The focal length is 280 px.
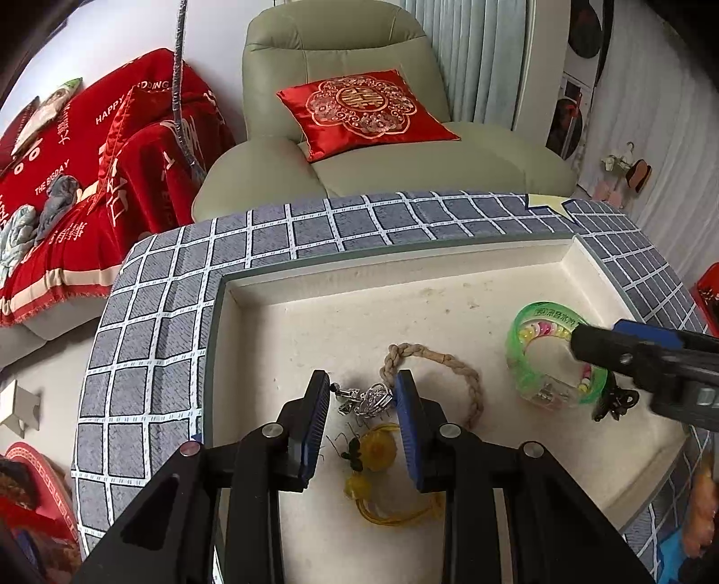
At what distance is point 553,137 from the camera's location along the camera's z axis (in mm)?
1074

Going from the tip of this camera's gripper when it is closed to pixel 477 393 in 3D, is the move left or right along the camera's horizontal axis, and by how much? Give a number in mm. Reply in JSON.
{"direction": "right", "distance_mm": 63}

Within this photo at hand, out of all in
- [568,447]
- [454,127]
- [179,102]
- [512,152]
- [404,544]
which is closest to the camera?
[404,544]

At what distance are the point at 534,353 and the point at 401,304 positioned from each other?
96mm

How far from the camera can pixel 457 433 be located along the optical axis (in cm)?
7.1

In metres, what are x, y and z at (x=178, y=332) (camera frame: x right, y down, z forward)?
(-0.134, 0.019, 0.170)

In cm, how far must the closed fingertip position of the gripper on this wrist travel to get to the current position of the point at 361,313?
5.5

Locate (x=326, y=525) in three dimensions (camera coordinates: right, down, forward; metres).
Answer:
(-0.017, 0.103, 0.100)

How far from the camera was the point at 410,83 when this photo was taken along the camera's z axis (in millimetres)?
768

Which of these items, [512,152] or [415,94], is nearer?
[512,152]

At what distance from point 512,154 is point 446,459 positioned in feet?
2.62

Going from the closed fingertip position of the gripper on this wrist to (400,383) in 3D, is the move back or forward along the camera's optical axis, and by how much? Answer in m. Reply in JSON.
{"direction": "back", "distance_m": 0.023}

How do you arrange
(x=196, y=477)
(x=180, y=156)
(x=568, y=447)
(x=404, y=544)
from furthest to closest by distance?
(x=180, y=156), (x=568, y=447), (x=404, y=544), (x=196, y=477)

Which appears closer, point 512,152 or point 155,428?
point 155,428

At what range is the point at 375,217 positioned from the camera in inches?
10.02

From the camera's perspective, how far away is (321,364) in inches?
6.07

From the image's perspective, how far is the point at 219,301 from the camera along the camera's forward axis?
0.14 meters

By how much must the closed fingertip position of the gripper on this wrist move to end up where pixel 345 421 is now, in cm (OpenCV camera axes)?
(-0.9, 2.3, 0.3)

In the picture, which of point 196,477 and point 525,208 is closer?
point 196,477

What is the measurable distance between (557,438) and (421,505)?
3.49 inches

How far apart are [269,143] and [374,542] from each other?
75.7cm

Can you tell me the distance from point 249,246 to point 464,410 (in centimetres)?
21.2

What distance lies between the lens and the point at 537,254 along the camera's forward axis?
19.9 centimetres

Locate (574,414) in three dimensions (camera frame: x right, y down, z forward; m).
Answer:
(0.133, 0.067, 0.127)

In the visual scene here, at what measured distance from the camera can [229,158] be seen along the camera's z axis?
1.649 feet

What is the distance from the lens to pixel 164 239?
23.1 cm

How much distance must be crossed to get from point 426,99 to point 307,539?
1.19 m
